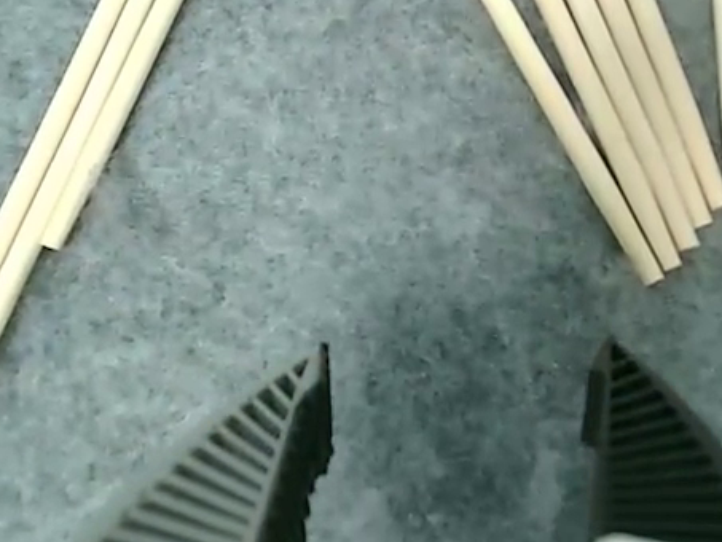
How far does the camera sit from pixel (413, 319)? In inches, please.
5.9 inches
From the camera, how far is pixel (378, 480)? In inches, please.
5.8 inches
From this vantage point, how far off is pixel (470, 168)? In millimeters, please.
154 millimeters
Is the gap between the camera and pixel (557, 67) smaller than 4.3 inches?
no
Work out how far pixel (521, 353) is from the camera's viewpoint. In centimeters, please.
14.7 centimeters
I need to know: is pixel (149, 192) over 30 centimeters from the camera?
no
